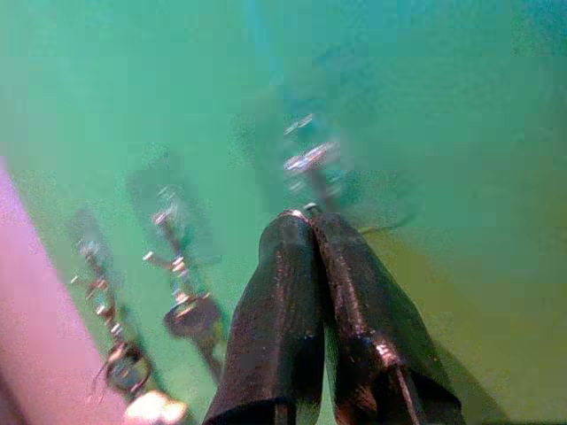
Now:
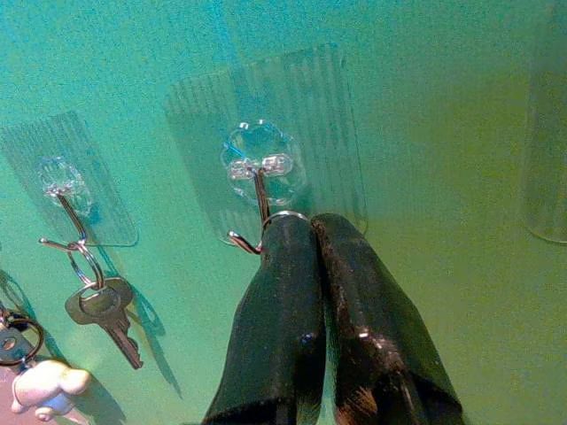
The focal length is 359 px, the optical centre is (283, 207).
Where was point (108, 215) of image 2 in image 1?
[198, 235]
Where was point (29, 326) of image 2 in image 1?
[141, 358]
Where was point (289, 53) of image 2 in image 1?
[319, 56]
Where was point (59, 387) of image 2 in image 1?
[161, 417]
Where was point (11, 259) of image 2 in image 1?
[130, 291]
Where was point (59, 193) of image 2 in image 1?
[163, 219]
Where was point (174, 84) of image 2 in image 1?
[238, 106]
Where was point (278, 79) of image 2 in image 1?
[314, 80]
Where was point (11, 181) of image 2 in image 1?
[132, 217]
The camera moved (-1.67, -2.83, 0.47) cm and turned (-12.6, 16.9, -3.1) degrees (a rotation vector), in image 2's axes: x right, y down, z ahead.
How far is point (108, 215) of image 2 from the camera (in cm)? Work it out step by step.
In image 1: (198, 235)
Lens distortion: small
With the camera's turn undone = (198, 235) rotated by (12.6, -16.9, 3.1) degrees = (73, 145)
Parallax in y = 145 − 215 = -70 px
Pixels from centre = 145 − 207 = -62 px
Depth = (focal length × move down − pixels from centre × move ahead) ÷ parallax = (359 × (-2.83) − (-62) × 0.47) ÷ (-70) = (-1015.97 − (-29.14)) ÷ (-70) = -986.83 ÷ (-70) = 14.1 cm
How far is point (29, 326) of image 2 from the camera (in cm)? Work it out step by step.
In image 1: (141, 358)
Lens distortion: small
With the camera's turn undone = (141, 358) rotated by (12.6, -16.9, 3.1) degrees = (7, 278)
Parallax in y = 278 − 326 = -48 px
Pixels from centre = 278 − 207 = 71 px
Depth = (focal length × move down − pixels from centre × move ahead) ÷ parallax = (359 × (-2.83) − 71 × 0.47) ÷ (-48) = (-1015.97 − 33.37) ÷ (-48) = -1049.34 ÷ (-48) = 21.9 cm
